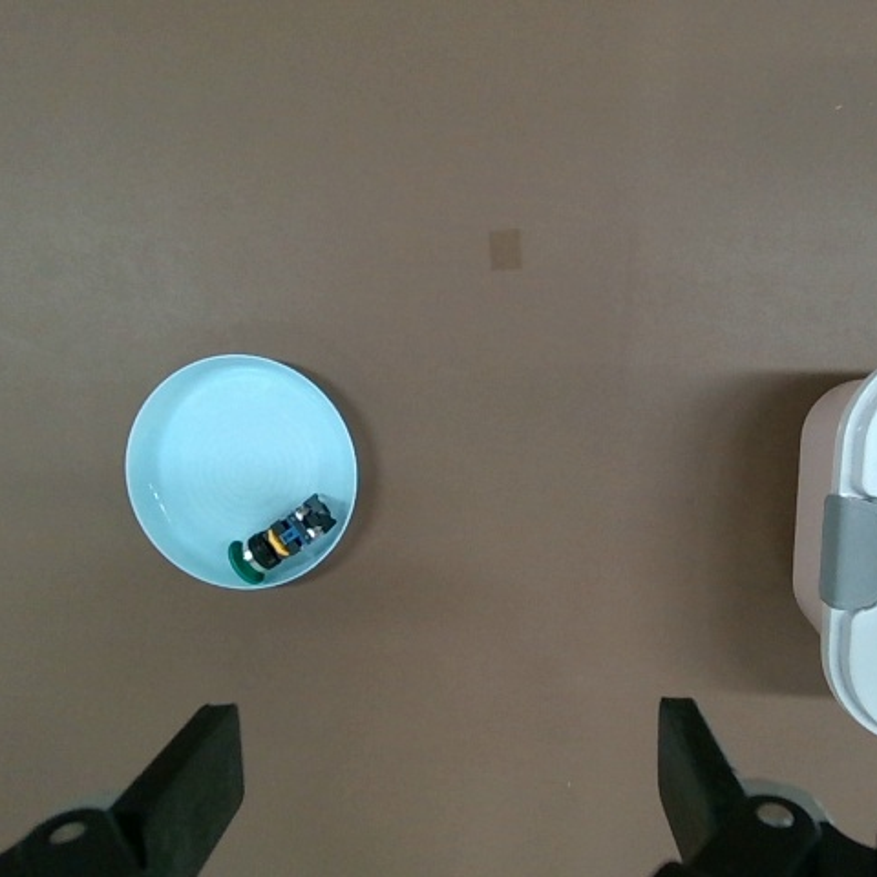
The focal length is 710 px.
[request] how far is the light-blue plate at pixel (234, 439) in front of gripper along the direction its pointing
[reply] about 40.1 centimetres
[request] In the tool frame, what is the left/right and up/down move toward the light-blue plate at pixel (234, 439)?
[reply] 20.0 centimetres left; 3.3 centimetres up
